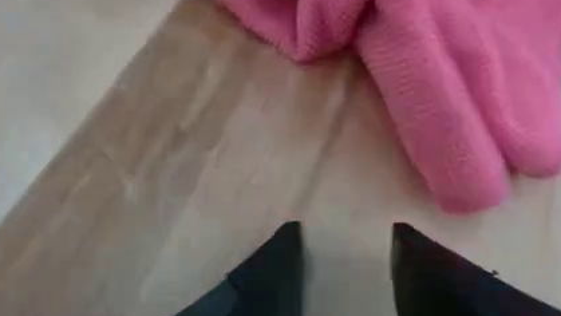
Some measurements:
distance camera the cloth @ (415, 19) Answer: 120 mm
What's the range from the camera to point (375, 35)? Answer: 125 mm
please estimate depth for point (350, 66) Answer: 145 mm
